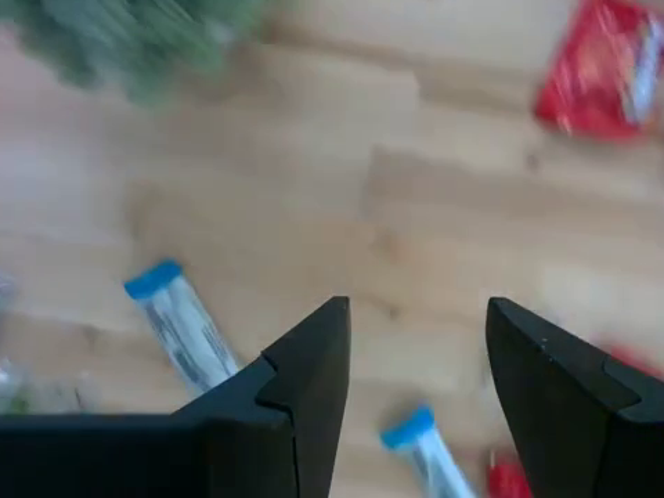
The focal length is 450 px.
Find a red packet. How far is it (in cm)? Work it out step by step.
Location: (601, 67)
Edges: (563, 44), (653, 88)
Apparent span = √((653 - 563)² + (88 - 44)²) = 100 px
True span ≈ 5.4 cm
Distance from the camera = focal length × true span / apparent span = 450 × 5.4 / 100 = 24.3 cm
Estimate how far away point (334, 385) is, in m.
0.085
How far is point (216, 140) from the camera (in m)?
0.253
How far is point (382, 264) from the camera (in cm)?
26.3
